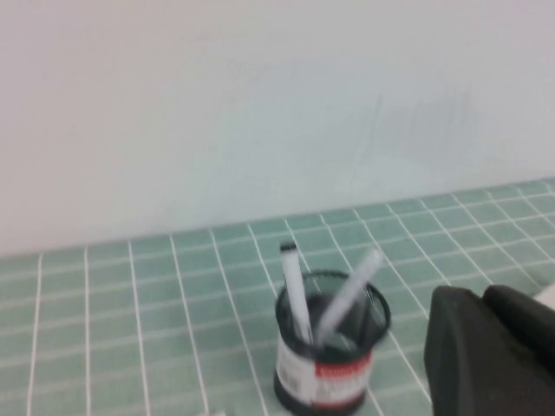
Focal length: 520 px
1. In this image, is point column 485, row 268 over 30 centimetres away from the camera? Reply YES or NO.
YES
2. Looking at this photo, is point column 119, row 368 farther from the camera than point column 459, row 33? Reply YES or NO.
NO
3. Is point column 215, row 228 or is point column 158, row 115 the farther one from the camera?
point column 215, row 228
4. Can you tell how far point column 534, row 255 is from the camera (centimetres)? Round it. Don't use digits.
sixty-four centimetres
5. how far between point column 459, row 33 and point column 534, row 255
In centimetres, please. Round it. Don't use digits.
twenty-eight centimetres
